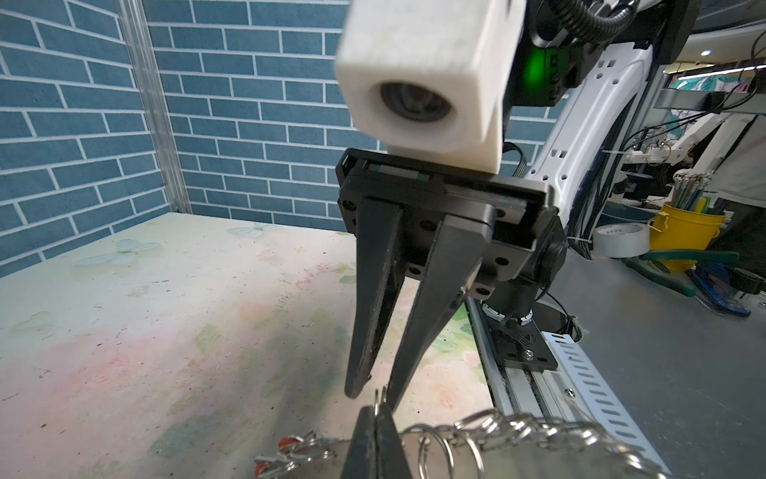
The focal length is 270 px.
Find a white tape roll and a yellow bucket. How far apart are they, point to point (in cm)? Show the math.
White tape roll: at (618, 240), depth ≈ 58.0 cm
Yellow bucket: at (682, 230), depth ≈ 54.7 cm
Difference across the image ≈ 10.0 cm
Depth difference = 58.0 - 54.7 = 3.3 cm
Distance = sqrt(difference across the image^2 + depth difference^2) = sqrt(10.0^2 + 3.3^2) = 10.5 cm
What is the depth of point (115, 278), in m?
0.426
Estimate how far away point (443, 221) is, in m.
0.102
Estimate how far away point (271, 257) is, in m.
0.514
